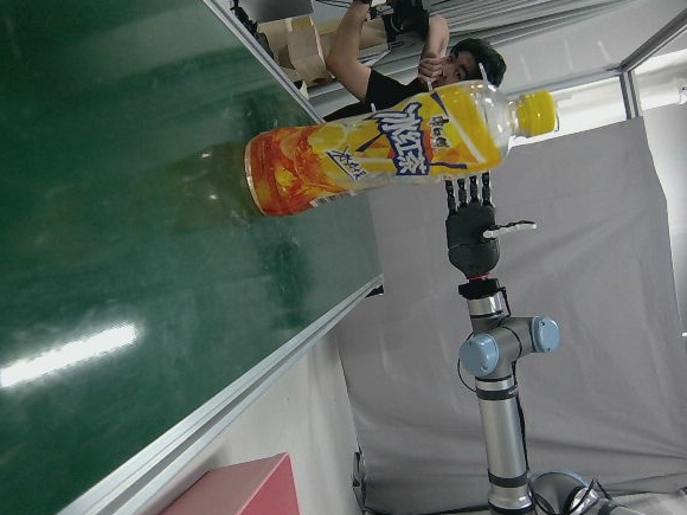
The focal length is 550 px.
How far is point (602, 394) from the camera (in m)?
1.469
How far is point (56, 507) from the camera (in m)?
0.159
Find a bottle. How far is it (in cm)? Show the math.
Pixel: (451, 133)
Opposite edges: (392, 106), (411, 182)
Apparent size = √((411 − 392)² + (182 − 106)²) = 78 px
Real size ≈ 5.5 cm
Distance = focal length × real size ÷ apparent size = 550 × 5.5 ÷ 78 = 38.8 cm
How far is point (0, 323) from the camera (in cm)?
15.0
